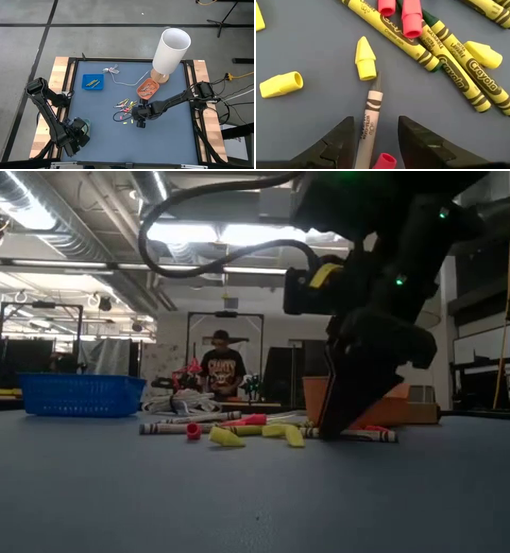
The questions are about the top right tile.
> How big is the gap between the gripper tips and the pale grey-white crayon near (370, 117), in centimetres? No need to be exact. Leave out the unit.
1
